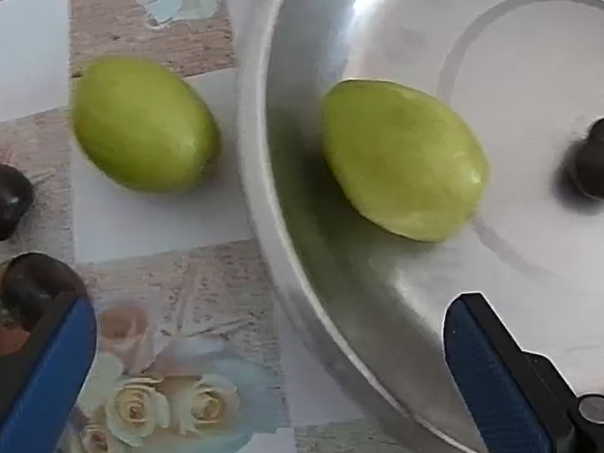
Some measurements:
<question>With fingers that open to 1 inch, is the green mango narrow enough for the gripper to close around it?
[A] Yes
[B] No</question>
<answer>B</answer>
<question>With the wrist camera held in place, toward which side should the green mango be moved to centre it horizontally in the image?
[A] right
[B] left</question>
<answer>B</answer>
